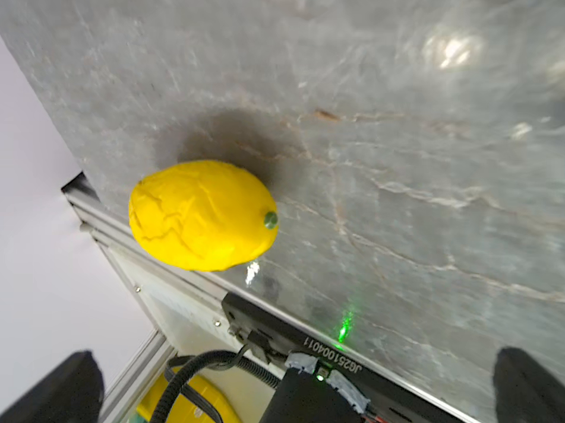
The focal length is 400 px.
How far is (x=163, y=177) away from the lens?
7.79 inches

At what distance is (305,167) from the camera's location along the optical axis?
178 millimetres

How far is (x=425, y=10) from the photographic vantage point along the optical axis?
10.2 centimetres

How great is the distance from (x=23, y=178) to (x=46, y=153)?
0.098 ft

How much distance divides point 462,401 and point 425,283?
9.9 cm

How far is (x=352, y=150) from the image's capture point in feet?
0.505

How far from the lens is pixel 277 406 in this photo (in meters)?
0.292

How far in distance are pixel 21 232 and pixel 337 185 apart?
385 millimetres

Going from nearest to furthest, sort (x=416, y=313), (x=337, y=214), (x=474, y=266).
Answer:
(x=474, y=266), (x=337, y=214), (x=416, y=313)

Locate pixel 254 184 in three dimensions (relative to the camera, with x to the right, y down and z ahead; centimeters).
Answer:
(-1.2, -1.2, 17.7)

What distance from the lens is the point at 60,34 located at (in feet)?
0.718

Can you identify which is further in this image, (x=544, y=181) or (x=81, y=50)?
(x=81, y=50)

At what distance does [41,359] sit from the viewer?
514 millimetres

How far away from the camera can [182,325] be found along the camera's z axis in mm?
515

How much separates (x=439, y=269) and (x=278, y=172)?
8.1 cm

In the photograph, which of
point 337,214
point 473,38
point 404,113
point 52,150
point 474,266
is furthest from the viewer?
point 52,150

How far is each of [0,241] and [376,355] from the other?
0.372 metres

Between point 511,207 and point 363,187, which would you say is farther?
point 363,187

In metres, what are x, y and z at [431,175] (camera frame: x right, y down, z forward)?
(0.053, -0.013, 0.141)

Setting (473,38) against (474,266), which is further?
(474,266)

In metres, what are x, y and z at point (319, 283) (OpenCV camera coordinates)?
(0.022, 0.038, 0.246)

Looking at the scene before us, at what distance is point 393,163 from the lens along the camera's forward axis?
0.483 ft

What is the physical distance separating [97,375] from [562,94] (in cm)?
13.3
